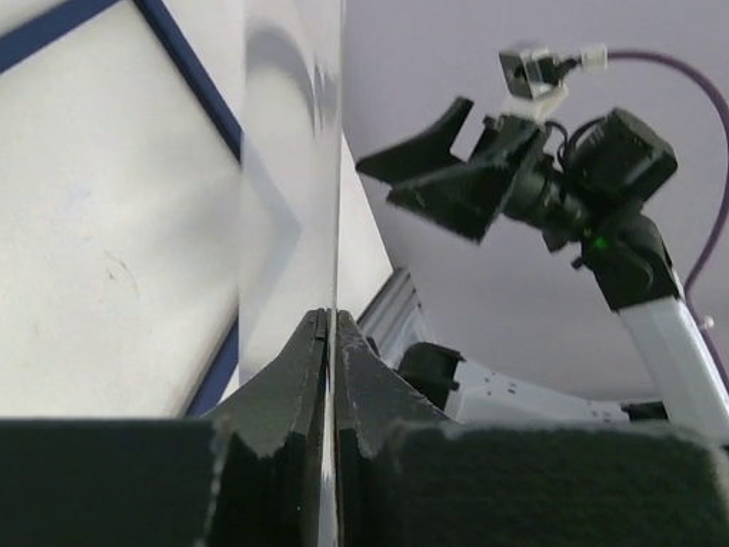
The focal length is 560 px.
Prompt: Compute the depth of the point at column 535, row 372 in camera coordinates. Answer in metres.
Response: 1.006 m

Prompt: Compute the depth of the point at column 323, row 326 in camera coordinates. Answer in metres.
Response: 0.128 m

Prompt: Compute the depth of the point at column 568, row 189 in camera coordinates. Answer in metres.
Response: 0.486 m

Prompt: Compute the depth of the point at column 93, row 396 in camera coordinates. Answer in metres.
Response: 0.417 m

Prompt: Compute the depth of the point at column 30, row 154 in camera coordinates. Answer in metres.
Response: 0.400 m

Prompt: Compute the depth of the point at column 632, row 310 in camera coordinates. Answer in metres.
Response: 0.514 m

